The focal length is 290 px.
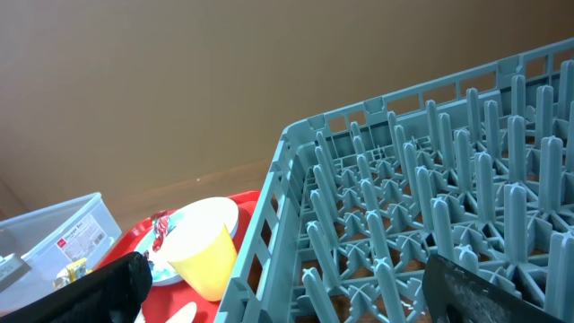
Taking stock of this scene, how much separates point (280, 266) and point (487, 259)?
0.19 meters

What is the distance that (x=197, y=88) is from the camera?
625mm

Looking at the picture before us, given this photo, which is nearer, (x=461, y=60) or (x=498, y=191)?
(x=498, y=191)

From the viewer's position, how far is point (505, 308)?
0.200 feet

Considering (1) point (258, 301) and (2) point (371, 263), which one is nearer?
(1) point (258, 301)

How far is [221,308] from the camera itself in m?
0.20

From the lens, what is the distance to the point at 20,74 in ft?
2.22

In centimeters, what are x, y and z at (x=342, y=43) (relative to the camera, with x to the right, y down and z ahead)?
(10.8, -21.8, 54.2)

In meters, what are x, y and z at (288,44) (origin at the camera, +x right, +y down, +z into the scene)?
(0.008, -0.222, 0.557)

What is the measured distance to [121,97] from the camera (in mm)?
663

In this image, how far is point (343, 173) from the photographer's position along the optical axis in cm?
41.1

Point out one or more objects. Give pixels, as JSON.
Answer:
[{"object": "rack", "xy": [404, 179]}]

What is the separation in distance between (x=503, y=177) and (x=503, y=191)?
3.8cm

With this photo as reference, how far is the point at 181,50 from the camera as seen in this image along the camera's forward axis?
1.951 feet

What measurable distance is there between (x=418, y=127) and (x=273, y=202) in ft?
0.83

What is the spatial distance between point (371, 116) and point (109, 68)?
1.866ft

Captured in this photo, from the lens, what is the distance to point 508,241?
0.792 feet

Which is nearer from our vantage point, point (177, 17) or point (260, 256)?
point (260, 256)
